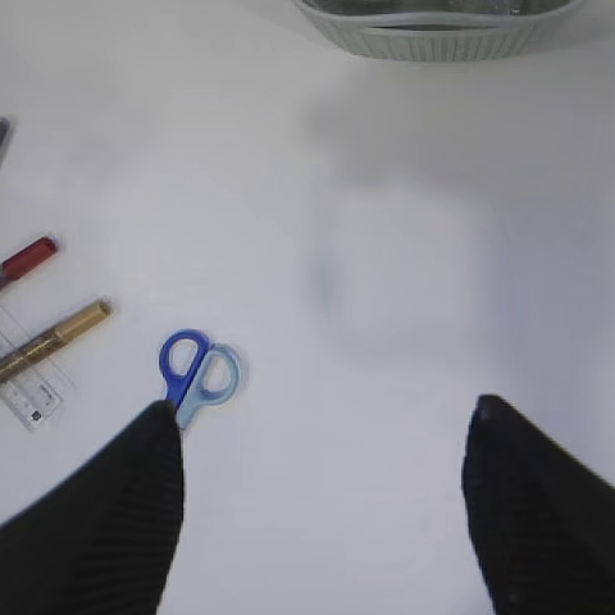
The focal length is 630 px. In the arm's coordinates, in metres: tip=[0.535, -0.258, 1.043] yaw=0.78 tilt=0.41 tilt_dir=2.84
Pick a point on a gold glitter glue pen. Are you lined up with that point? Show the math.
Gold glitter glue pen: at (80, 323)
Spot straight below the gripper: (395, 298)
Error right in the image ≈ -0.192 m
Error up in the image ≈ -0.017 m
Image right, in the arm's axes = (cos(yaw), sin(yaw)) = (cos(0.78), sin(0.78)) = (0.711, 0.703)
Image up, in the arm's axes = (-sin(yaw), cos(yaw)) = (-0.703, 0.711)
Move = error right × image right + error up × image up = -0.192 × (0.711, 0.703) + (-0.017) × (-0.703, 0.711) = (-0.125, -0.147) m
Target = tip + move = (0.535, -0.258) + (-0.125, -0.147) = (0.410, -0.405) m
Length of the move = √((-0.125)² + (-0.147)²) = 0.193 m
Lined up (within 0.02 m)? 0.193 ≥ 0.02, so no
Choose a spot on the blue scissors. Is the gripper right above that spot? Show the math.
Blue scissors: at (187, 391)
Spot straight below the gripper: (395, 298)
Error right in the image ≈ -0.124 m
Error up in the image ≈ -0.057 m
Image right, in the arm's axes = (cos(yaw), sin(yaw)) = (cos(0.78), sin(0.78)) = (0.711, 0.703)
Image up, in the arm's axes = (-sin(yaw), cos(yaw)) = (-0.703, 0.711)
Move = error right × image right + error up × image up = -0.124 × (0.711, 0.703) + (-0.057) × (-0.703, 0.711) = (-0.048, -0.128) m
Target = tip + move = (0.535, -0.258) + (-0.048, -0.128) = (0.487, -0.386) m
Length of the move = √((-0.048)² + (-0.128)²) = 0.137 m
Lined up (within 0.02 m)? 0.137 ≥ 0.02, so no
